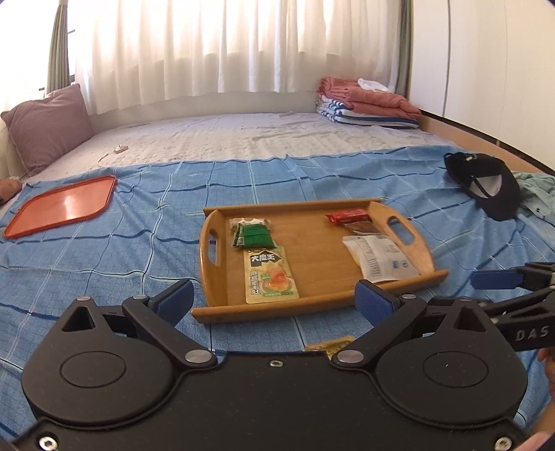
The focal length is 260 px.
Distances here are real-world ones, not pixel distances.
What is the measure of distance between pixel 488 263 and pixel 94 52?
2025mm

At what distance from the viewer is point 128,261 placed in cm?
37.1

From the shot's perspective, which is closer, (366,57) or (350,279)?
(350,279)

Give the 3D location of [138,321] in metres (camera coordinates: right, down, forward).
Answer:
(-0.047, 0.035, 0.073)

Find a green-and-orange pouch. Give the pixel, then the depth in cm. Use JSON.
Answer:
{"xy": [269, 274], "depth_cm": 35.0}

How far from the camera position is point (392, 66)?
4.935ft

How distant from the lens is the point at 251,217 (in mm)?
491

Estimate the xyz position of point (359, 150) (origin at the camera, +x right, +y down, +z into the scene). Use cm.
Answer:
(30.7, -25.3, 91.3)

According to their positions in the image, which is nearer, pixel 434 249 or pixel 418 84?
pixel 434 249

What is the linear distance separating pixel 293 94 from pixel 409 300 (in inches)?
65.38

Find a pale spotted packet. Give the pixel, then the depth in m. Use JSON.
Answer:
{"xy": [248, 221], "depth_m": 0.452}

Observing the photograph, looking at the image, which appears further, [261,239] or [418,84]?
[418,84]

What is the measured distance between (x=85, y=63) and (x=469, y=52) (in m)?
2.21

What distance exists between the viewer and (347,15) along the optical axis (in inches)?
50.50

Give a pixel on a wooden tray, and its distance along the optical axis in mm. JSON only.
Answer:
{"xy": [312, 305], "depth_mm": 304}

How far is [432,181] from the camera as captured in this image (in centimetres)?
67.3

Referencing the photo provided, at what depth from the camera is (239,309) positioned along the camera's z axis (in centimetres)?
28.7

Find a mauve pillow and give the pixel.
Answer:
(49,121)

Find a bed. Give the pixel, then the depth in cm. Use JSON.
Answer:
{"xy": [243, 139], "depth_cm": 100.6}

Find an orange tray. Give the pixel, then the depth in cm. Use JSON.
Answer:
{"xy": [62, 205], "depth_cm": 53.1}

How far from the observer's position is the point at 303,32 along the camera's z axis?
1318mm

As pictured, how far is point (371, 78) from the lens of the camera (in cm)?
156.8

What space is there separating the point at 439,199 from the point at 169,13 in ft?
5.37
